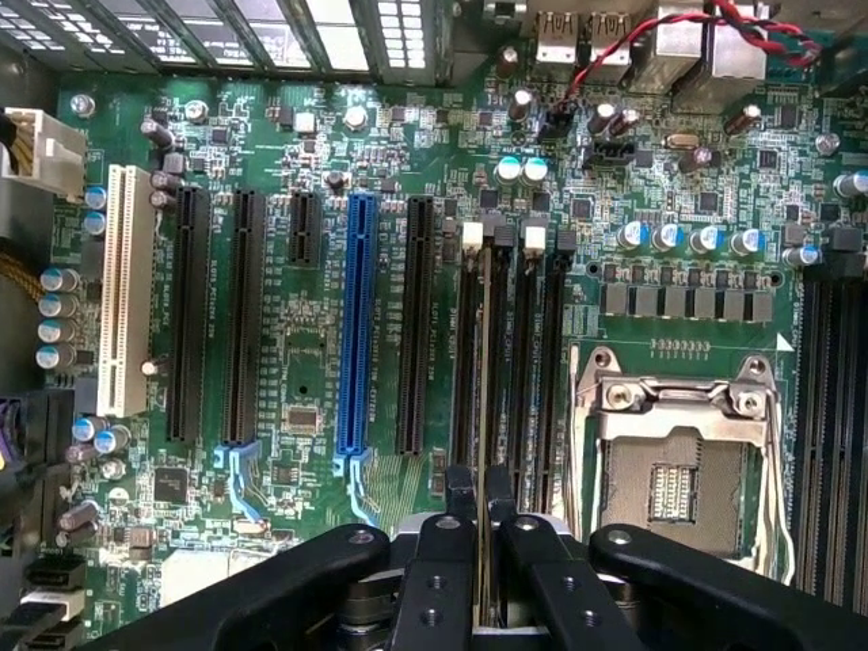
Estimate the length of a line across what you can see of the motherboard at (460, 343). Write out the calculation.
Real size ≈ 26.6 cm
Edges: (53, 356), (799, 334)
Size in the image = sqrt((799 - 53)^2 + (356 - 334)^2) = 746 px
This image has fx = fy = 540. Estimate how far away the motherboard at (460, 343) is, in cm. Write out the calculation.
Depth = focal length * real size / size in the image = 540 * 26.6 / 746 = 19.3 cm
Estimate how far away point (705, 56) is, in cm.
16.6
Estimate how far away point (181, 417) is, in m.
0.185
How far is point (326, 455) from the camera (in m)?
0.194
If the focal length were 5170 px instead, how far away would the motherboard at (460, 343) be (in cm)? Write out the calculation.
Depth = focal length * real size / size in the image = 5170 * 26.6 / 746 = 184.3 cm
